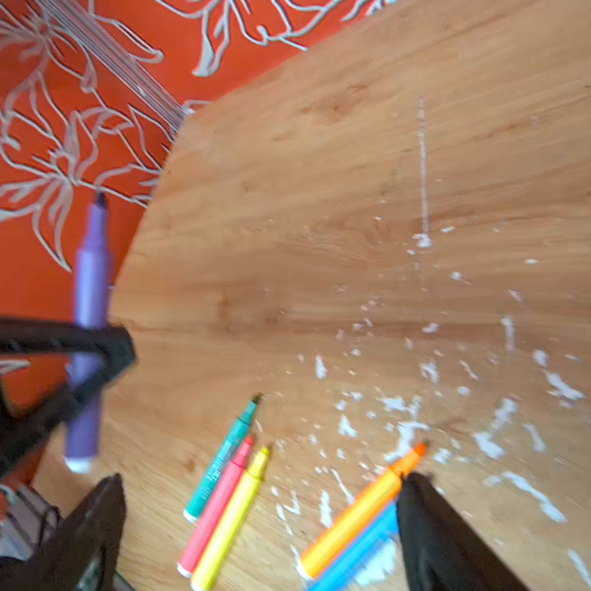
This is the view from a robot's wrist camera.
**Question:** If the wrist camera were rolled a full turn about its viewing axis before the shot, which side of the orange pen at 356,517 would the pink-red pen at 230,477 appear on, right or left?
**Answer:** left

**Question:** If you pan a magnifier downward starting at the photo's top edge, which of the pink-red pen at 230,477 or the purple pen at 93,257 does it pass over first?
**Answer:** the purple pen

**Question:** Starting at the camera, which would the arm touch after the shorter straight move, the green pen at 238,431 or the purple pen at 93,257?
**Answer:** the purple pen

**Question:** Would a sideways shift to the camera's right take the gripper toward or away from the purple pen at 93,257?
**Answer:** away from

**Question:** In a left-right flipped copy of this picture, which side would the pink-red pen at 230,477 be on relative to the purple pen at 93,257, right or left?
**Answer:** left

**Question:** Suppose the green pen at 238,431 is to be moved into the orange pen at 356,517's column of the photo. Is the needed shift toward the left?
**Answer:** no

